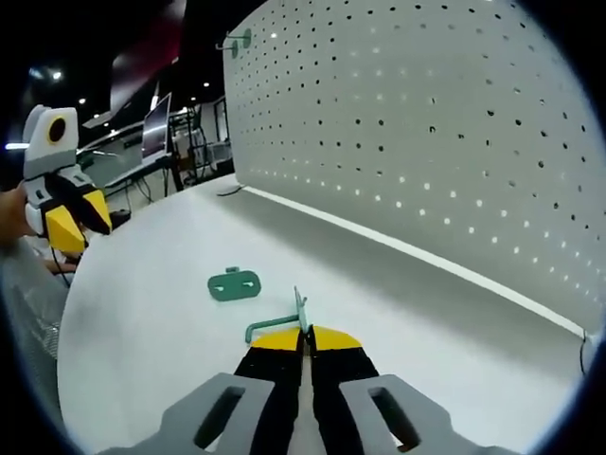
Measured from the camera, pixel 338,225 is ten inches away.
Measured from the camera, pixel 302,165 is ten inches away.
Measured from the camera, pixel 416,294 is six inches away.
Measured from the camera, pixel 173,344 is four inches away.
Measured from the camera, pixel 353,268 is seven inches away.
